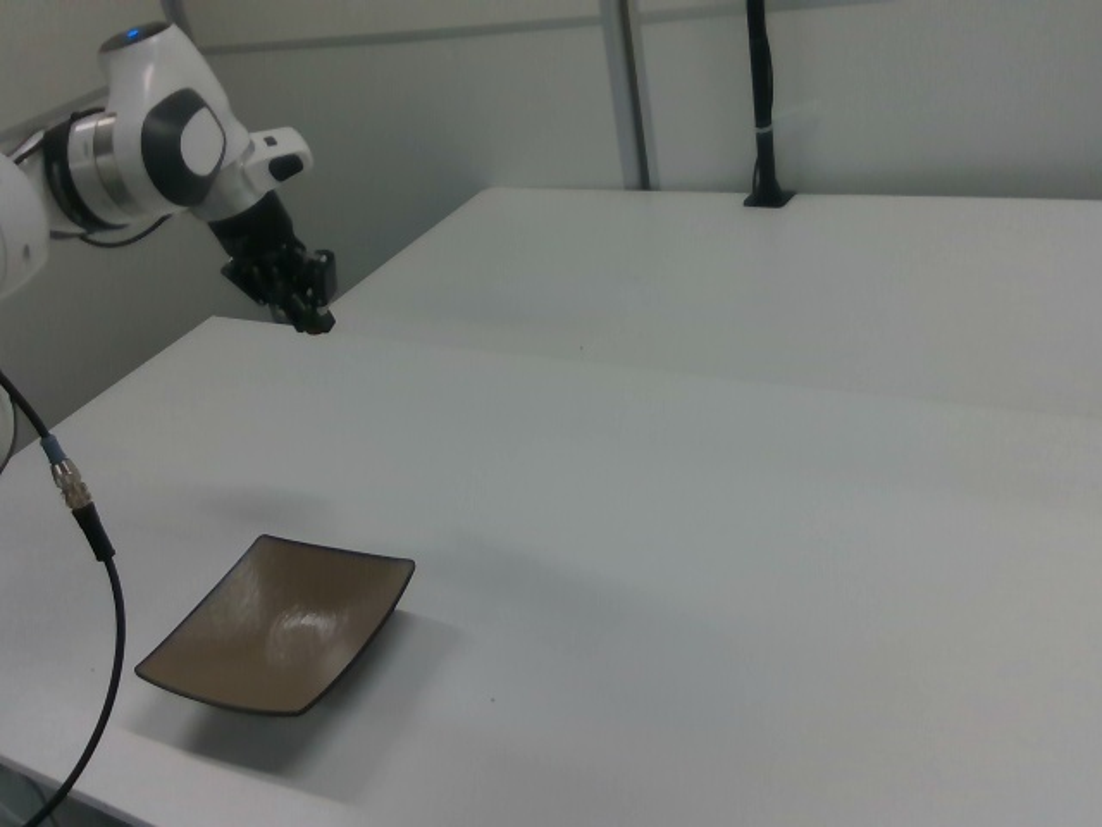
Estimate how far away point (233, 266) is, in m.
1.134
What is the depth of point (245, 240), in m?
1.049
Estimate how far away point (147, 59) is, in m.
0.908
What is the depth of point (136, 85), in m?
0.900
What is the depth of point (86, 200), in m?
0.902
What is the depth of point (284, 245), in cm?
107.5
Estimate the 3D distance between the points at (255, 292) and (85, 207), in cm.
25.6
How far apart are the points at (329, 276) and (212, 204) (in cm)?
14.6
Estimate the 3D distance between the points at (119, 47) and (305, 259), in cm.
26.7
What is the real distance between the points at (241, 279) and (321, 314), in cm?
9.2
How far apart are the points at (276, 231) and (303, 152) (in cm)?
8.7
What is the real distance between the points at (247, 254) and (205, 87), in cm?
17.2
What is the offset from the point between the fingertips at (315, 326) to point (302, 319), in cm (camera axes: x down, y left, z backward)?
-0.8, 1.6, -0.3
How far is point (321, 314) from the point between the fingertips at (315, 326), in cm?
3.5
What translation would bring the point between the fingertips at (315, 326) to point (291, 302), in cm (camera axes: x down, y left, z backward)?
-2.6, 2.4, 1.4
